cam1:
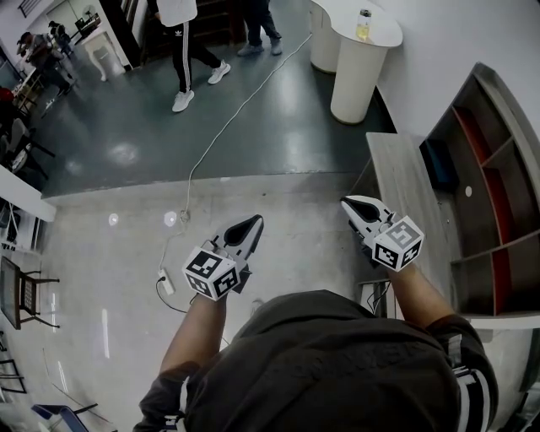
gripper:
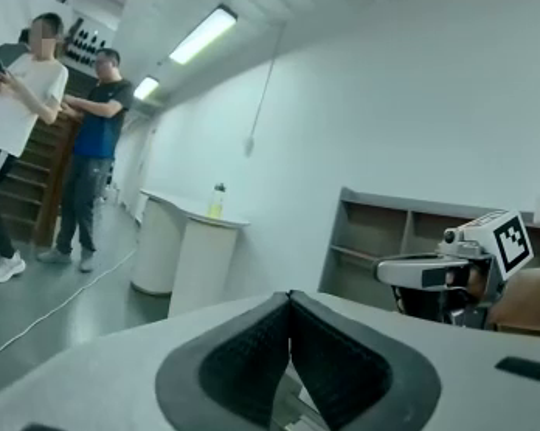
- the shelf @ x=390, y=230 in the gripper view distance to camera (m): 0.953
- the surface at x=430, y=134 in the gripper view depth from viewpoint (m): 0.876
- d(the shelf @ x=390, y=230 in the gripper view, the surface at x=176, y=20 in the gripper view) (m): 2.893
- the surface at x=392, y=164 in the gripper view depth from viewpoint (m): 0.999
